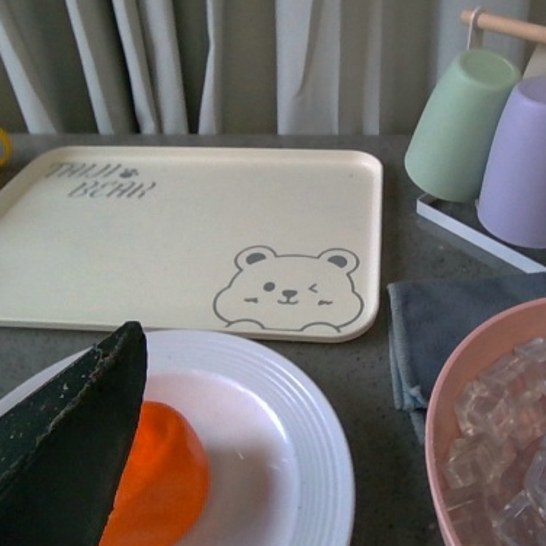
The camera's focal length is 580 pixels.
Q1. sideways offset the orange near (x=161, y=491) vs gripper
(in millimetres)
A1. left by 91

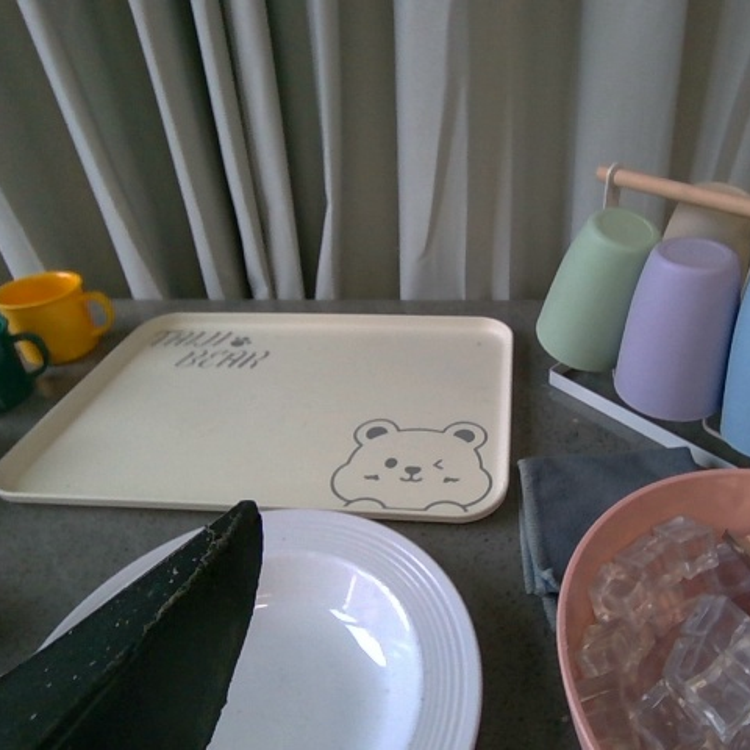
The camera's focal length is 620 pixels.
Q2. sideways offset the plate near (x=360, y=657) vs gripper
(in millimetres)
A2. left by 65

